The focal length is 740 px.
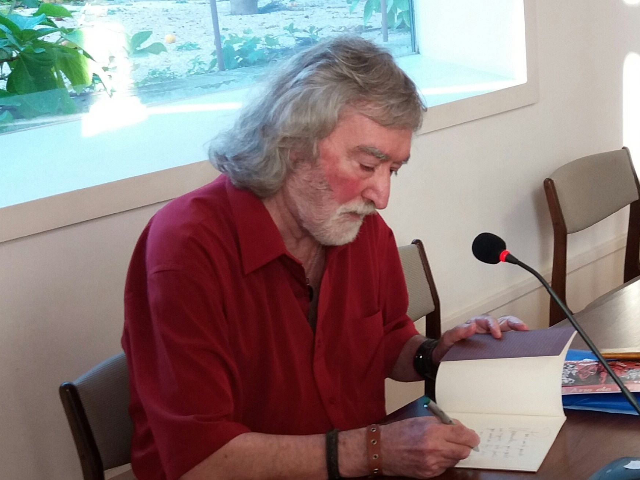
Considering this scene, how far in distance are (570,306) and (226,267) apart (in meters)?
2.07

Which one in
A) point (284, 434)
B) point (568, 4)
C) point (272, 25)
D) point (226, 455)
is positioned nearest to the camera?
point (226, 455)

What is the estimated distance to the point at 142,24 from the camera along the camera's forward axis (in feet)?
6.57

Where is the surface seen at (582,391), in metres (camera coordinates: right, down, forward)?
(0.44, 0.25, 1.23)

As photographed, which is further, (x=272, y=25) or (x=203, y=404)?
(x=272, y=25)

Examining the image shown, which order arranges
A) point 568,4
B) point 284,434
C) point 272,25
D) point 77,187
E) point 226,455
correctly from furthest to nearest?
point 568,4
point 272,25
point 77,187
point 284,434
point 226,455

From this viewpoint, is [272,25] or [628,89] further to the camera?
[628,89]

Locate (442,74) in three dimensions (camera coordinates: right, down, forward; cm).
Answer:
(44, -59, 264)

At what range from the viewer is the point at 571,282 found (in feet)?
9.62

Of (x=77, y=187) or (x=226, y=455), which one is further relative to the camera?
(x=77, y=187)

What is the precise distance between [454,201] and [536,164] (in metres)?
0.46

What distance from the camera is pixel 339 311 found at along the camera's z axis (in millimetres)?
1401

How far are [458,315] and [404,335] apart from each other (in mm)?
992

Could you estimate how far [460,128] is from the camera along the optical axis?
243cm

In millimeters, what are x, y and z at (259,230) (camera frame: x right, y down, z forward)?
(-107, -17, 1292)

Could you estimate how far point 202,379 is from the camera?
1.14 m

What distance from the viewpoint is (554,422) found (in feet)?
3.92

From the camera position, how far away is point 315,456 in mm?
1146

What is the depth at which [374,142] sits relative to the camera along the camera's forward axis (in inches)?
50.0

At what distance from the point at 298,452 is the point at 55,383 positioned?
79cm

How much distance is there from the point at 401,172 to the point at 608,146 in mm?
1180

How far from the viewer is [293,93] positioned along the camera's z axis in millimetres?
1271

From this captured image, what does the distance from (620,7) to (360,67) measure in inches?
81.1
